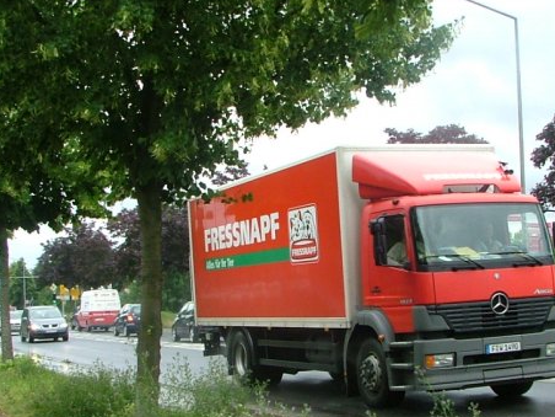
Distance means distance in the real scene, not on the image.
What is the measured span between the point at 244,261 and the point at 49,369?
14.7 feet

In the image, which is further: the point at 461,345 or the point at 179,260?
the point at 179,260

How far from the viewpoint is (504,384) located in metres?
12.9

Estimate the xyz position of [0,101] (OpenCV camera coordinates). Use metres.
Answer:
(-2.80, -1.08, 10.23)

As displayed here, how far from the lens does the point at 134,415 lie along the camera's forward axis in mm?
9478

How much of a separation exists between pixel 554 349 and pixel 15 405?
7901mm

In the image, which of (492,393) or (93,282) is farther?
(93,282)

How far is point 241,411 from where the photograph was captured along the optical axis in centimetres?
807

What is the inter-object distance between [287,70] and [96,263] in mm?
62405

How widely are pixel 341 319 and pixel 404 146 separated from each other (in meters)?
2.51

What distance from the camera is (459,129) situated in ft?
118

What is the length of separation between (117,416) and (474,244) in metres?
4.87

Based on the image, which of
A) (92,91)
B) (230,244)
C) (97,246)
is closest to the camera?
(92,91)

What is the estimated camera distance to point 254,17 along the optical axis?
9.92 metres

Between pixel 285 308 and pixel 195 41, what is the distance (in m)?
6.04

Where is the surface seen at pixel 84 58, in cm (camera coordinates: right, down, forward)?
(-192, -149, 999)

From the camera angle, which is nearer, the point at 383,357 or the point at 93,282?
the point at 383,357

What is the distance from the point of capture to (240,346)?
685 inches

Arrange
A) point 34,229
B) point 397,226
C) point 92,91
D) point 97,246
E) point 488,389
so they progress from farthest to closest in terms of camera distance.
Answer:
point 97,246, point 34,229, point 488,389, point 397,226, point 92,91

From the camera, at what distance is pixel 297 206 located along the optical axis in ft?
47.4

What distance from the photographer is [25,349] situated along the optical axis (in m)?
41.0

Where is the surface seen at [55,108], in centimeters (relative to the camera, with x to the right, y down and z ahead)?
(-226, -101, 1025)

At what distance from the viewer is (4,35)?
31.4 ft
